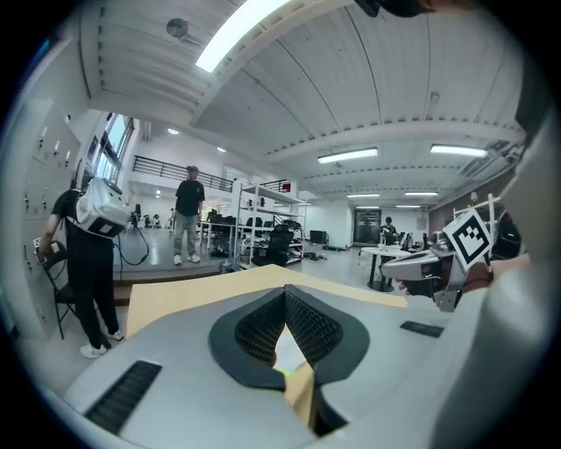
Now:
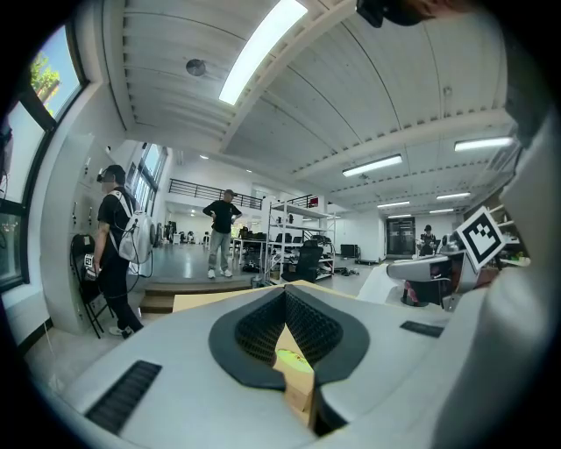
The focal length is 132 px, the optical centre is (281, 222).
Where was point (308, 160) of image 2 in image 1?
[283, 142]
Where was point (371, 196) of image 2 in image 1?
[342, 186]
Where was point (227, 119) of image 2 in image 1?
[201, 89]
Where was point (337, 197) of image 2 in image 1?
[310, 184]
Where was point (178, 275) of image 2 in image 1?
[143, 262]
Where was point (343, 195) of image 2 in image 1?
[315, 182]
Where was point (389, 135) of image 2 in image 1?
[369, 127]
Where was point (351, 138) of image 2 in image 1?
[330, 124]
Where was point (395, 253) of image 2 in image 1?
[361, 242]
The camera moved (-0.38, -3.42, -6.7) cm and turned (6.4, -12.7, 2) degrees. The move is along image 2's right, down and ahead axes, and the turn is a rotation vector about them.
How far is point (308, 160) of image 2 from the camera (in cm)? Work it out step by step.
Same point in image 1: (283, 142)
Lens distortion: too large to triangulate
Estimated depth: about 264.5 cm
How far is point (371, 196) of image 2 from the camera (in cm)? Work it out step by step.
Same point in image 1: (342, 186)
Lens distortion: too large to triangulate
Estimated depth: about 418.1 cm
